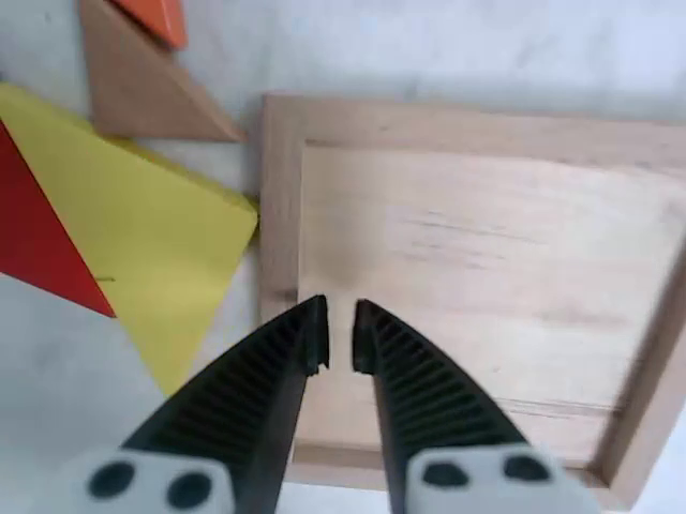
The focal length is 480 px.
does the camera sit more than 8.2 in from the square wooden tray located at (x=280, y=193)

nope

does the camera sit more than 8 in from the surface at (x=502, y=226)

nope

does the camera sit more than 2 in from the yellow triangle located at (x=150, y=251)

yep

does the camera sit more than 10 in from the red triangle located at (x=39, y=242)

nope

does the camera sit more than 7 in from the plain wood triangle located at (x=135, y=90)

nope

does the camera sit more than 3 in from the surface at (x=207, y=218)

yep

